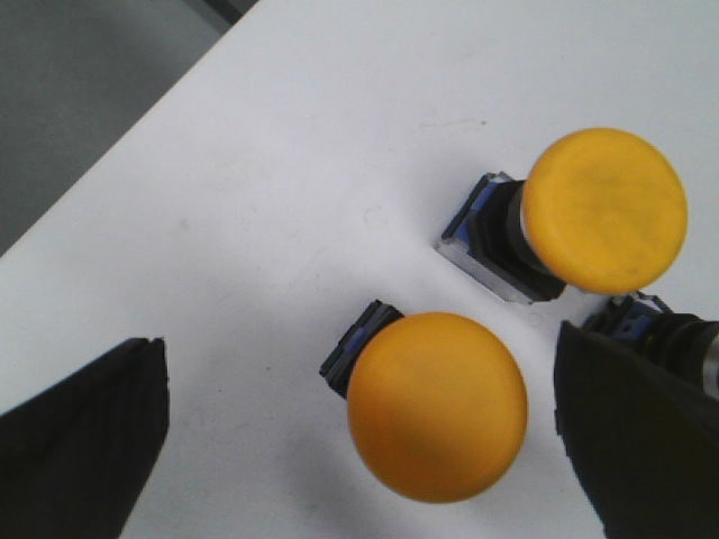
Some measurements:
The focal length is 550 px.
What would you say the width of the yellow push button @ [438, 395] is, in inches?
That'd be about 1.5 in.
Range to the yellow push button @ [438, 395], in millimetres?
The yellow push button @ [438, 395] sits about 115 mm away.
